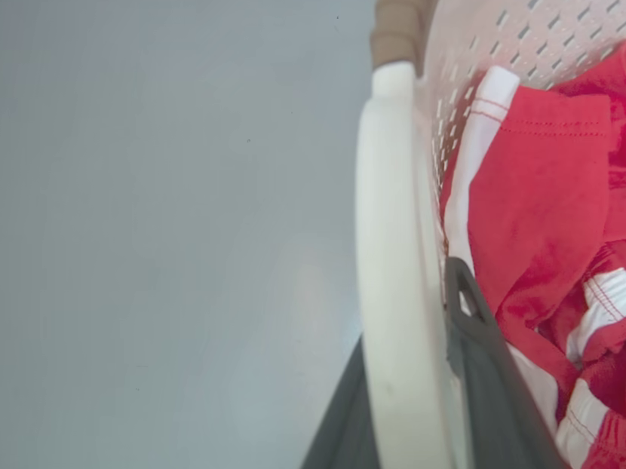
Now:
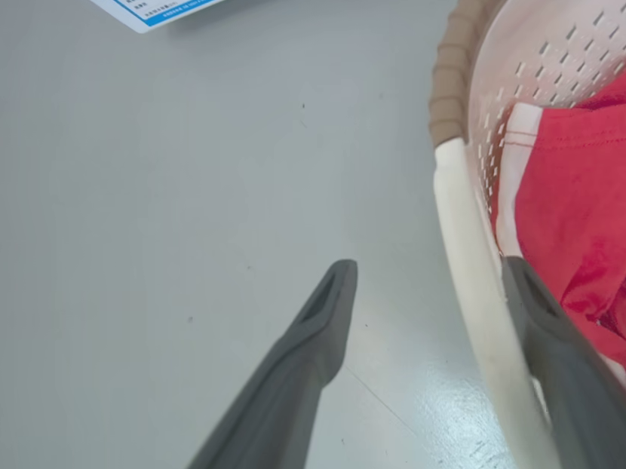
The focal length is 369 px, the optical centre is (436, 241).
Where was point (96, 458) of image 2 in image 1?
out of view
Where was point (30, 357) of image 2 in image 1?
out of view
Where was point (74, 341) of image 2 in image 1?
out of view
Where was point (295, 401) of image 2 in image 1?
on the gripper
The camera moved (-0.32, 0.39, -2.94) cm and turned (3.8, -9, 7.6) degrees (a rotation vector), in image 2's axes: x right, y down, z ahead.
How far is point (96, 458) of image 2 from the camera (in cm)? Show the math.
In image 1: out of view, so can't triangulate
Estimated depth ~ 23.2 cm
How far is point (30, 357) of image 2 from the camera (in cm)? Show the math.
In image 1: out of view, so can't triangulate
Estimated depth ~ 23.2 cm
